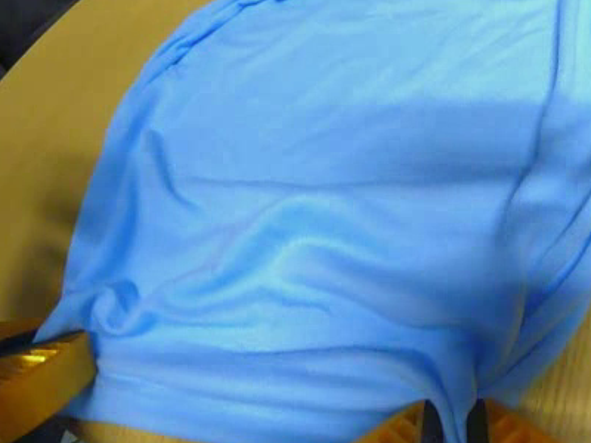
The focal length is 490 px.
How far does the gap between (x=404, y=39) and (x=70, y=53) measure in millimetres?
417

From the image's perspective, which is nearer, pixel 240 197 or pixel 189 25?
pixel 240 197

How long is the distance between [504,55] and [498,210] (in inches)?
4.43

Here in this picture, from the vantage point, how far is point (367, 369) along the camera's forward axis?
162 mm

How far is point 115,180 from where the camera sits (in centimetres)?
28.1

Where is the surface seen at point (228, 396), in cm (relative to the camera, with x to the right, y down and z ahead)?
(-3.1, 7.9, 18.0)

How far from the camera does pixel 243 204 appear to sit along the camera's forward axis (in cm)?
22.7

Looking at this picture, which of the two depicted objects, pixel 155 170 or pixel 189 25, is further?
pixel 189 25

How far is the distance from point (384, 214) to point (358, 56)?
129 millimetres

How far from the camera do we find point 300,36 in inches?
11.76

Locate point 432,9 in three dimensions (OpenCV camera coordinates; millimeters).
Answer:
(79, -154, 267)

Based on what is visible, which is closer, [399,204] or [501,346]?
[501,346]

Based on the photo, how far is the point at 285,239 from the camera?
19.9 cm

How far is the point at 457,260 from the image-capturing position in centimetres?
16.9

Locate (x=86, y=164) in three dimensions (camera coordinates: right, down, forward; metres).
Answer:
(-0.156, -0.043, 0.322)

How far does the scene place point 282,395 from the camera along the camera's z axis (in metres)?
0.171

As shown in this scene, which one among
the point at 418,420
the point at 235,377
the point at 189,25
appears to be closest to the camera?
the point at 418,420

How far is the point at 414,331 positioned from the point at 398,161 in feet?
0.291

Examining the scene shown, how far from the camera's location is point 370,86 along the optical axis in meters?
0.246

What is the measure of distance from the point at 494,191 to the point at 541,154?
0.030 metres

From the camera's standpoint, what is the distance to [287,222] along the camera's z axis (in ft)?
0.655

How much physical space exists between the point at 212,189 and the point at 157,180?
4.4 centimetres

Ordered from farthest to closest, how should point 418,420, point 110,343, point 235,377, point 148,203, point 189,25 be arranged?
point 189,25 > point 148,203 > point 110,343 > point 235,377 > point 418,420
